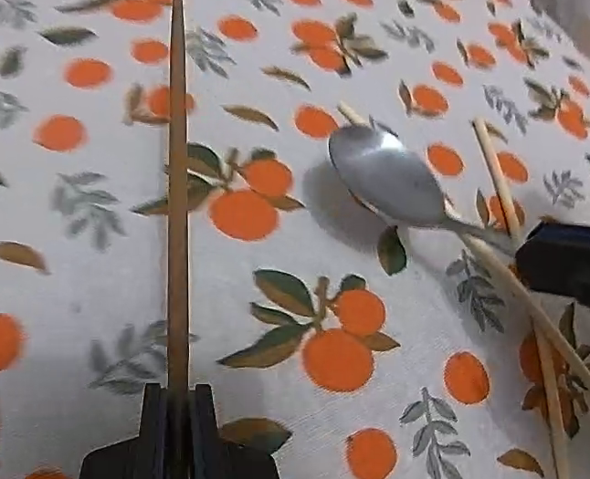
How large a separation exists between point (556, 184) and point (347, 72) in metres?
0.13

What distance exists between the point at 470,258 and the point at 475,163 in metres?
0.06

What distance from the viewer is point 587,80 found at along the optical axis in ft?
1.27

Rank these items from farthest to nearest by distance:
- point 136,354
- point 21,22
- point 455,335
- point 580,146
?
1. point 580,146
2. point 21,22
3. point 455,335
4. point 136,354

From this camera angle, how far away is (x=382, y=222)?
240 mm

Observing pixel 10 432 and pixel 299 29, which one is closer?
pixel 10 432

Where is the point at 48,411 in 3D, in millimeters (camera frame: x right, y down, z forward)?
(-76, 54, 159)

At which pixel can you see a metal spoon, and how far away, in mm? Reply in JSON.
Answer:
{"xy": [385, 176], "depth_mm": 197}

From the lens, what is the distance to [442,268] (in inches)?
9.30

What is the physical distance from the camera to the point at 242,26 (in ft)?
0.95

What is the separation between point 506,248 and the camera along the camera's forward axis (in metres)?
0.25

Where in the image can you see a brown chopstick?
(177, 190)

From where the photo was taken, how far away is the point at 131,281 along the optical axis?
19.2 cm

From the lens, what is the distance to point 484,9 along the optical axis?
392mm

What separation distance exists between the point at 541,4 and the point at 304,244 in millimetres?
1674

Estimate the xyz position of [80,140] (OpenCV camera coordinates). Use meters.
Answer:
(-0.088, -0.042, 0.219)

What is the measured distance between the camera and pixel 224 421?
176 mm

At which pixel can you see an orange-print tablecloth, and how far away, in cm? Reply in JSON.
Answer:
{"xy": [15, 153], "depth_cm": 20.7}

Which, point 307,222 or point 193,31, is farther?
point 193,31

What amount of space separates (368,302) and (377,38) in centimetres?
17.8
